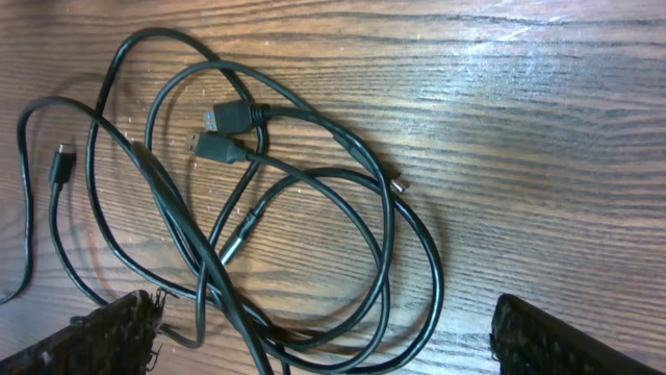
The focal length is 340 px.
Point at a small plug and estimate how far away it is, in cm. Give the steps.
Position in the image: (66, 154)
Endpoints: (58, 183), (67, 145)
Size in the image = sqrt((67 - 58)^2 + (183 - 145)^2) = 39 px
Actual size ≈ 2.9 cm
Depth = focal length * actual size / size in the image = 340 * 2.9 / 39 = 25.3 cm
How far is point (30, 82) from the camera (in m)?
0.254
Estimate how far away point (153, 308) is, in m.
0.091
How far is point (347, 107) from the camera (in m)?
0.160
